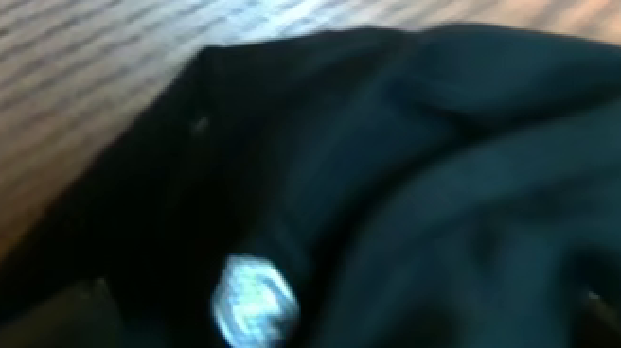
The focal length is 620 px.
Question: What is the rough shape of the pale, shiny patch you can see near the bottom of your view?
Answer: Roughly oval

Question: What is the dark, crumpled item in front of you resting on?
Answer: The dark item is resting on a brown surface with a wood-like grain.

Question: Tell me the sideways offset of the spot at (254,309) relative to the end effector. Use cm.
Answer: 1.9 left

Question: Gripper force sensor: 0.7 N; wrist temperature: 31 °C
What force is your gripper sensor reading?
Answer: 0.7 N

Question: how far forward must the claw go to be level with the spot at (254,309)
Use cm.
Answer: 2.5

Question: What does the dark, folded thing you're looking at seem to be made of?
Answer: Fabric

